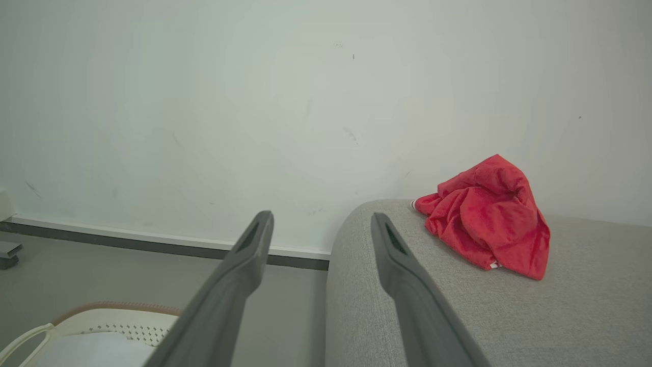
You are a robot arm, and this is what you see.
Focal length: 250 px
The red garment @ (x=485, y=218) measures 4.3 inches across.
